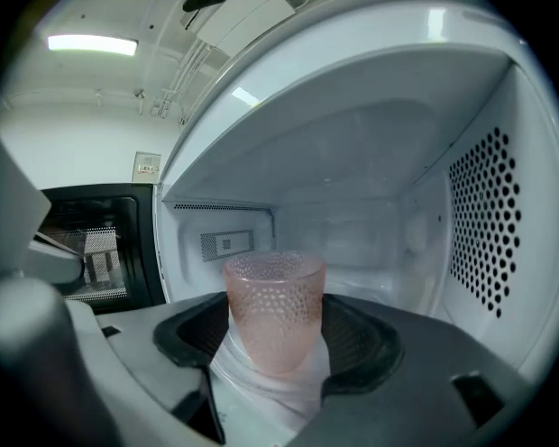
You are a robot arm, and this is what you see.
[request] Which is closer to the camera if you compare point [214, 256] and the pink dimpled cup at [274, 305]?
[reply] The pink dimpled cup at [274, 305]
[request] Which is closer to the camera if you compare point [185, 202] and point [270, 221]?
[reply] Point [185, 202]
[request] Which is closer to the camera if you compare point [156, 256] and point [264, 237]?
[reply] Point [156, 256]
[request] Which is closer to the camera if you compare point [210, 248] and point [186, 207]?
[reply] Point [186, 207]
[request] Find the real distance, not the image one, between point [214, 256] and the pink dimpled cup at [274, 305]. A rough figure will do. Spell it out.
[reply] Twenty-three centimetres
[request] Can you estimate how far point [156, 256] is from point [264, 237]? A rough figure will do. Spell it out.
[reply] Twenty-four centimetres
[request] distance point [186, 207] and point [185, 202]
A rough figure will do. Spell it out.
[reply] One centimetre
